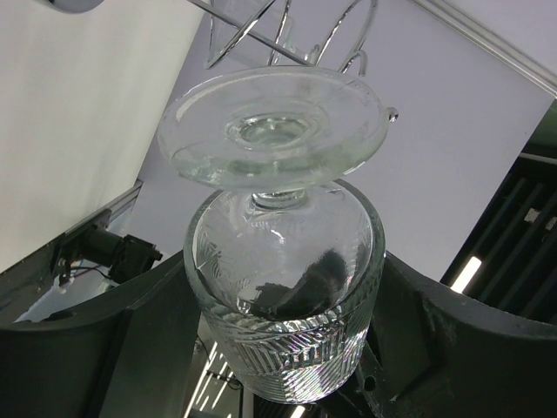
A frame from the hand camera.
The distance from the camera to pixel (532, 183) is 2.328 m.
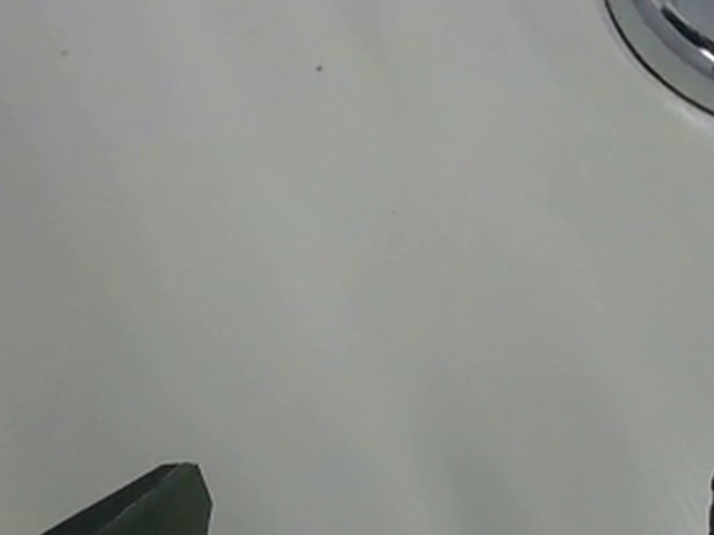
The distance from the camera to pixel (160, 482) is 0.136 m.
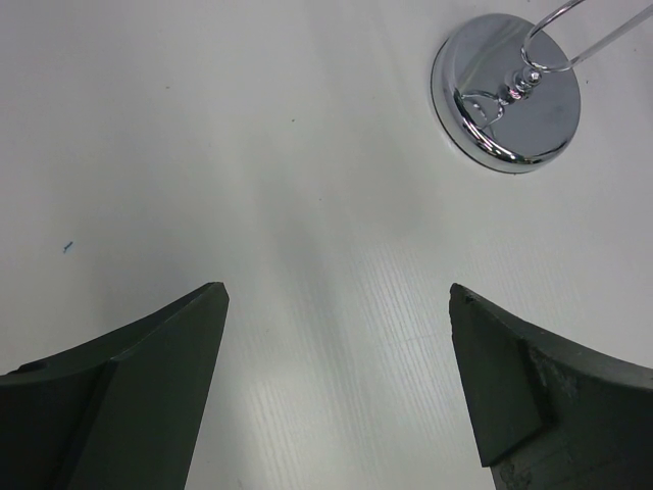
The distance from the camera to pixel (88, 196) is 0.268 m.
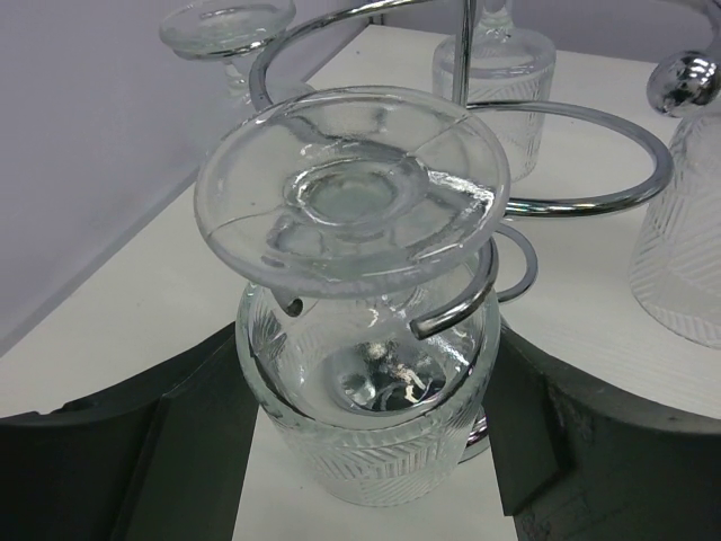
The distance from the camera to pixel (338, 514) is 0.272 m.
